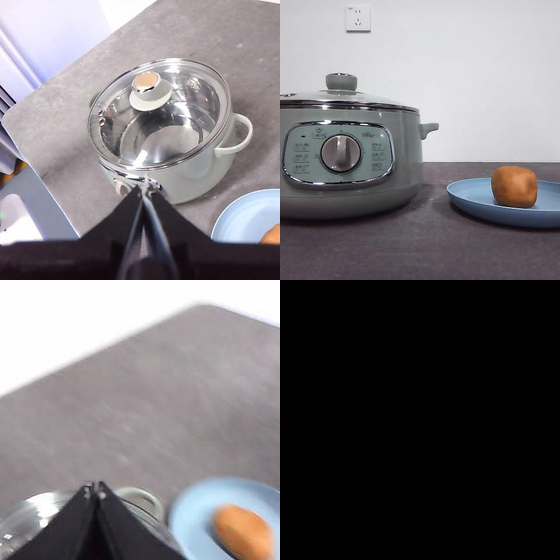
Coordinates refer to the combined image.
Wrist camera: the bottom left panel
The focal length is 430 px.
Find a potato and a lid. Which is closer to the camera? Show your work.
Potato: at (244, 534), depth ≈ 55.5 cm
Lid: at (16, 536), depth ≈ 48.3 cm
Compare the depths: 48.3 < 55.5
Answer: lid
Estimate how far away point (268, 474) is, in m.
0.69
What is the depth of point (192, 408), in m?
0.84
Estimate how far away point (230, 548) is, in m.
0.57
